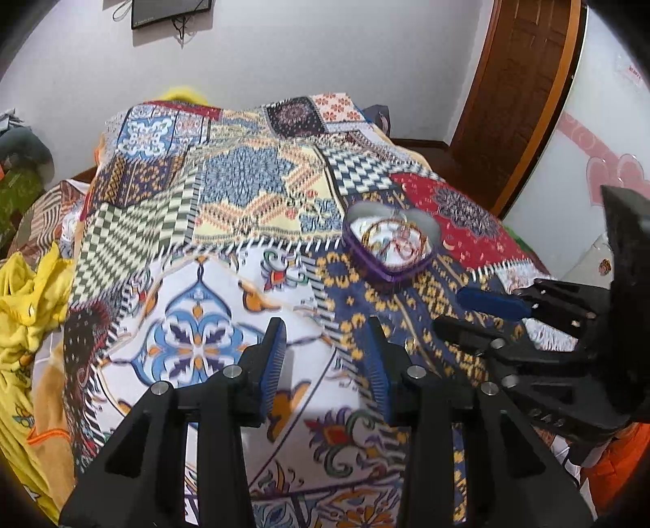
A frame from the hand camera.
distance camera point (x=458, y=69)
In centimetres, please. It's 131.4 cm away.
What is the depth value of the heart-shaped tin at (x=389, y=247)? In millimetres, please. Estimated at 231 mm.
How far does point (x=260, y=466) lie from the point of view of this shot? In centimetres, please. Estimated at 10.2 cm.
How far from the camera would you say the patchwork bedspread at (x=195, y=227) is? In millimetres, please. Roughly 230 mm.
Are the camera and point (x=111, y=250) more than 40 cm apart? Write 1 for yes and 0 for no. 0
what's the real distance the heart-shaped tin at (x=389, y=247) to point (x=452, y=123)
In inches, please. 86.7 in or so.
